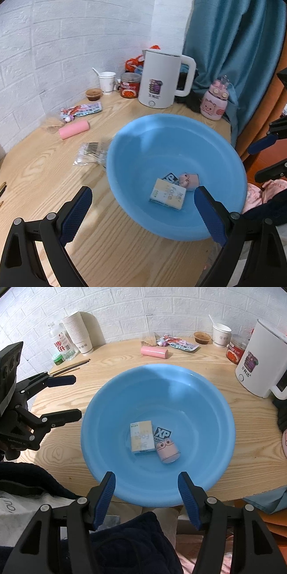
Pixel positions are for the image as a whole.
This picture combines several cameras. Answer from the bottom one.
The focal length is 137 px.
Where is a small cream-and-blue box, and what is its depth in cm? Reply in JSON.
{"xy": [142, 437], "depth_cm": 26.1}
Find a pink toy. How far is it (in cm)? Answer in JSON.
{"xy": [167, 452], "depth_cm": 24.9}
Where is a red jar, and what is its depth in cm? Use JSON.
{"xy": [235, 350], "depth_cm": 31.9}
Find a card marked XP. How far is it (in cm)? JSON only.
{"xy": [163, 433], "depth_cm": 28.4}
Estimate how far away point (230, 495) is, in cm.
23.9
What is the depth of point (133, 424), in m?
0.27
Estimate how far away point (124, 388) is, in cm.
25.3
